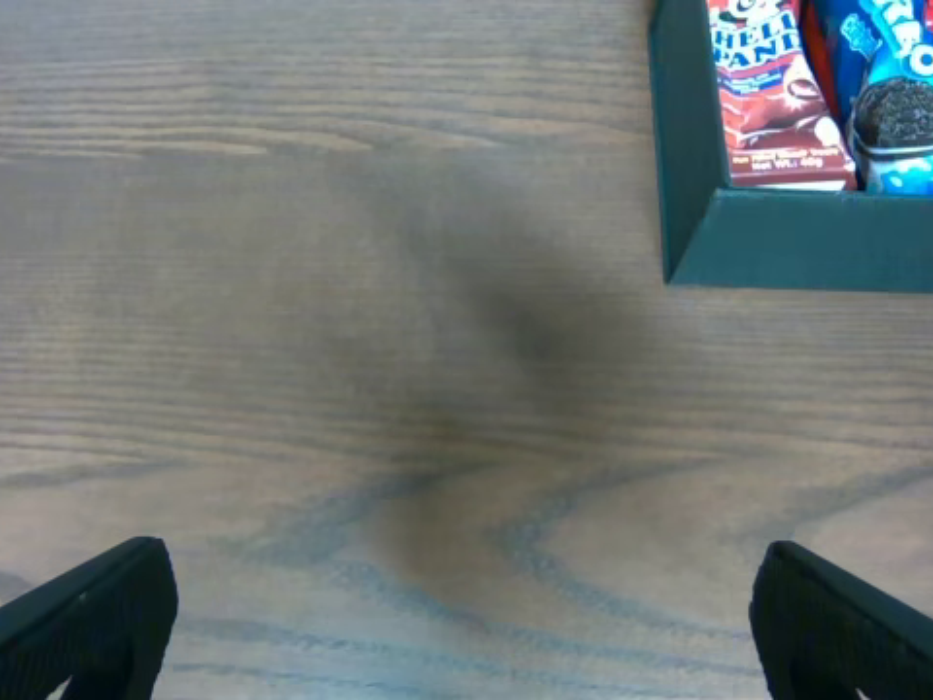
Straight-line range from the fingertips to the box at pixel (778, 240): 248 millimeters.
Depth aside, aligning with the blue Oreo pack needs a move of 189 millimeters right and 58 millimeters up.
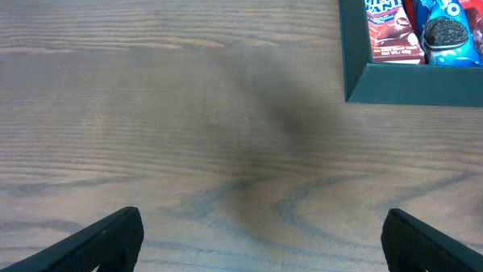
Straight-line range from the fingertips to the red snack bag at pixel (395, 43): 275 millimeters.
Depth aside, aligning with the blue Oreo pack needs a move of 189 millimeters right and 56 millimeters up.
